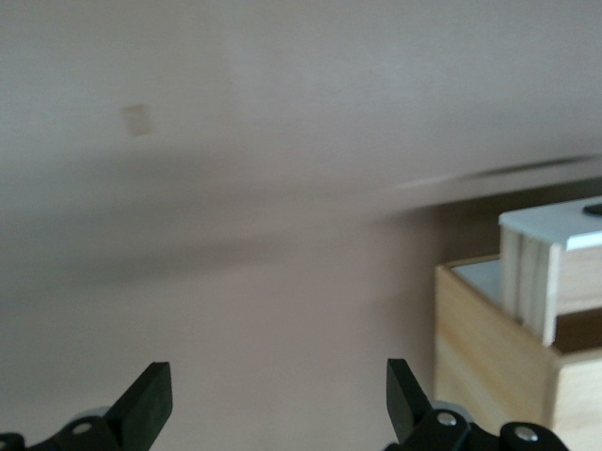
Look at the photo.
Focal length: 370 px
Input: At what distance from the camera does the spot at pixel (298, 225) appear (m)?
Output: Close to 0.431m.
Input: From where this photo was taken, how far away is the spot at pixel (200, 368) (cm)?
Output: That's 47.3cm.
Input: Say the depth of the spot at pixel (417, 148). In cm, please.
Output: 42.2cm.
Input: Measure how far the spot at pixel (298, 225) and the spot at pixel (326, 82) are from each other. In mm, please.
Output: I'd say 161mm.
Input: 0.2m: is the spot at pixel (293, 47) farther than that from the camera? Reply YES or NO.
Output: YES
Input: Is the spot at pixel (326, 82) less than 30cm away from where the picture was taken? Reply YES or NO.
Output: NO
